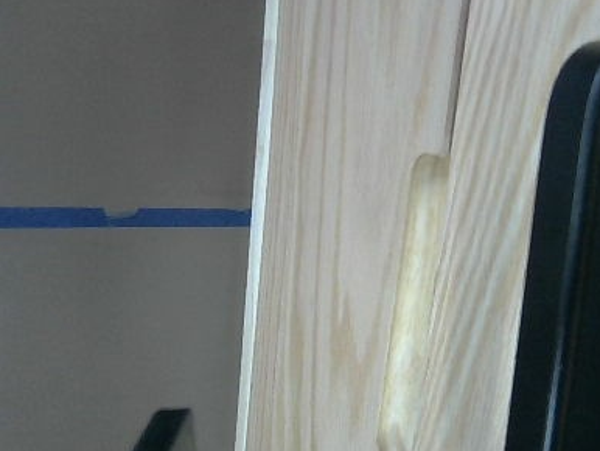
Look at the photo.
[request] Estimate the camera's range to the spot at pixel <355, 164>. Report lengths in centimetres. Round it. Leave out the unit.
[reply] 29
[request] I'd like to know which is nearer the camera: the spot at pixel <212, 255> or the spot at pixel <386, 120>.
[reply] spot at pixel <386, 120>
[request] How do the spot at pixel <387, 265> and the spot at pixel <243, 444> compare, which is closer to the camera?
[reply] spot at pixel <387, 265>
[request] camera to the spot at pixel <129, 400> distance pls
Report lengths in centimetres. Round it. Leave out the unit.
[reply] 38
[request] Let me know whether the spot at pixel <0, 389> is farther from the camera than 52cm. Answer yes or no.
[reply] No
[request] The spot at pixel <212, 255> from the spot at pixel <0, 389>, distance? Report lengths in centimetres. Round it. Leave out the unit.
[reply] 12
